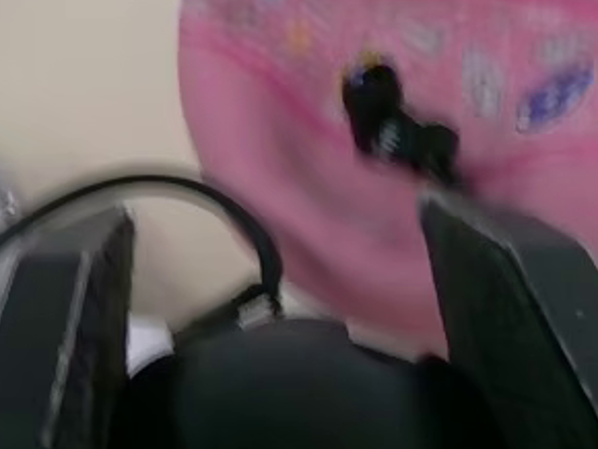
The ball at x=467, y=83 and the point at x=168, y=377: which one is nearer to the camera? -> The point at x=168, y=377
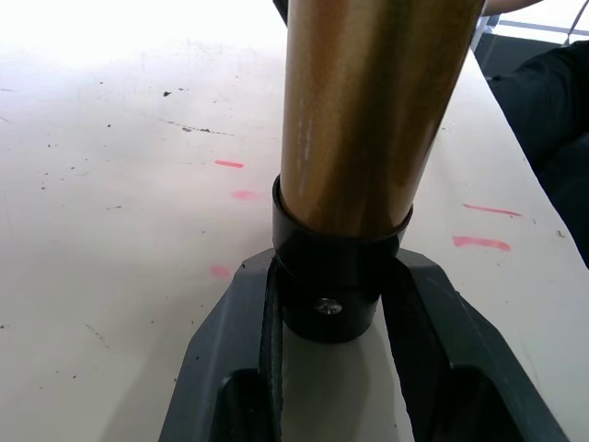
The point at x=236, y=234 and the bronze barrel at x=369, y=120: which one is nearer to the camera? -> The bronze barrel at x=369, y=120
